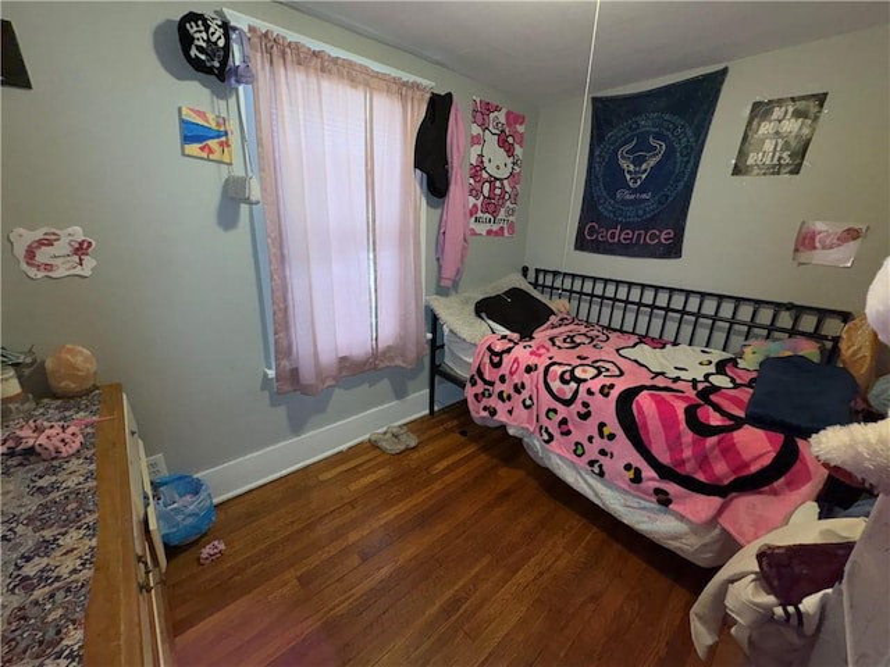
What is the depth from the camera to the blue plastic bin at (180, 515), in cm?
149.9
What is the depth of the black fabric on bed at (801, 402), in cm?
118.5
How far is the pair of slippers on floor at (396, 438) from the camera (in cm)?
225.8
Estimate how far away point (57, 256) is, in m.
1.19
